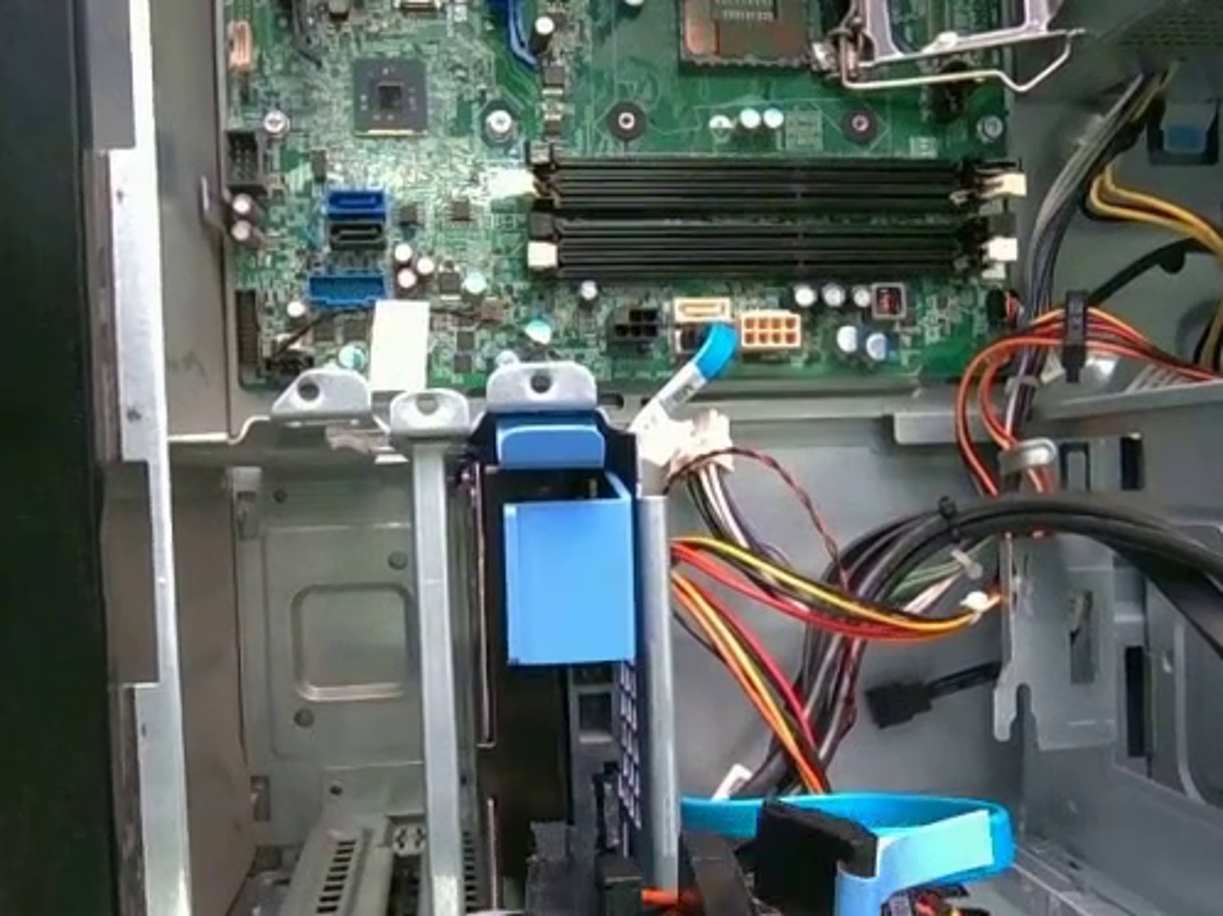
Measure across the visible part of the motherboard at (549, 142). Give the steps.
Real span ≈ 24.2 cm
Edges: (227, 142), (1005, 142)
Span in pixels = 1005 − 227 = 778 px
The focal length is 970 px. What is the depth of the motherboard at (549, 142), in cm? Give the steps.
Depth = focal length × real span / span in pixels = 970 × 24.2 / 778 = 30.2 cm
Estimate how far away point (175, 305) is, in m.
0.23
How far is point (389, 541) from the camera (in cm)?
30.6
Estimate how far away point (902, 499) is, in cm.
32.3
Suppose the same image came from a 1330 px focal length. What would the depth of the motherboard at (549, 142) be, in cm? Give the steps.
Depth = focal length × real span / span in pixels = 1330 × 24.2 / 778 = 41.4 cm
